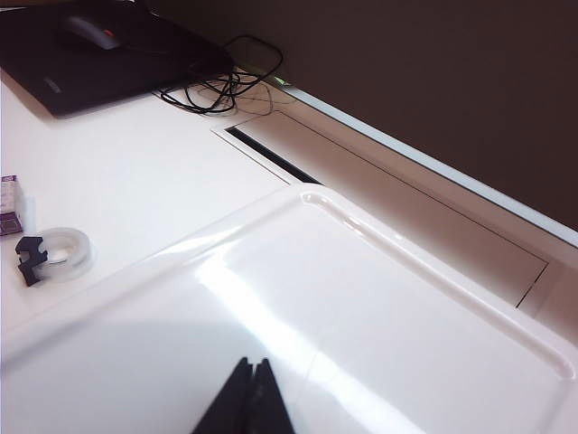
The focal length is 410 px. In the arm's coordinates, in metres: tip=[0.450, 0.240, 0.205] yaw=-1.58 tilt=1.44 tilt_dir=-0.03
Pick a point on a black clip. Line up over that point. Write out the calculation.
Black clip: pixel (32, 253)
Where the gripper would land: below the image
Error right in the image ≈ -0.174 m
Error up in the image ≈ 0.171 m
Image right, in the arm's axes = (cos(yaw), sin(yaw)) = (cos(-1.58), sin(-1.58)) = (-0.009, -1.000)
Image up, in the arm's axes = (-sin(yaw), cos(yaw)) = (1.000, -0.009)
Move = error right × image right + error up × image up = -0.174 × (-0.009, -1.000) + 0.171 × (1.000, -0.009) = (0.173, 0.172) m
Goal = tip + move = (0.450, 0.240) + (0.173, 0.172) = (0.623, 0.412) m
Length of the move = √(0.173² + 0.172²) = 0.244 m
Lined up to begin with (within 0.02 m)? 0.244 ≥ 0.02, so no
